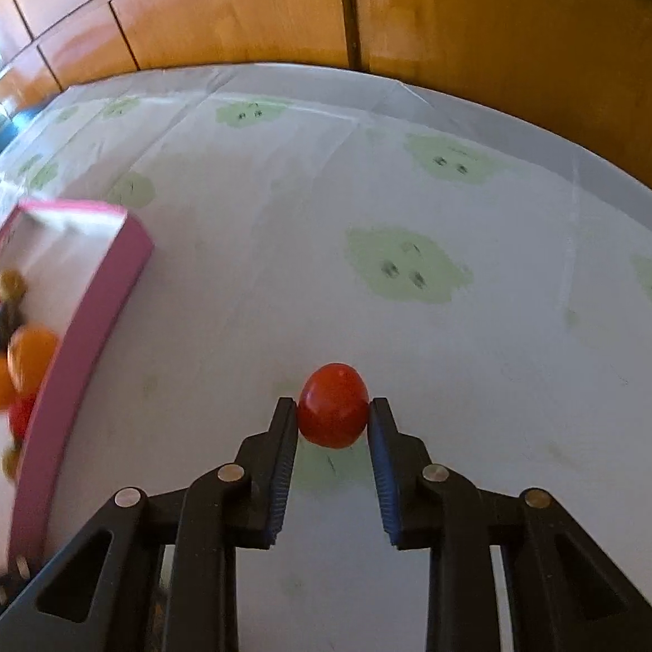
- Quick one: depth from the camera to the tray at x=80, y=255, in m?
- 0.194 m.
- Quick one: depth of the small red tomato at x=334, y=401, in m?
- 0.110 m.
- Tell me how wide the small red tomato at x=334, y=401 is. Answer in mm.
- 24 mm, roughly.
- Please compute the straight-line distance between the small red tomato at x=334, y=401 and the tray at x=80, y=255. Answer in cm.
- Close to 21.1 cm.
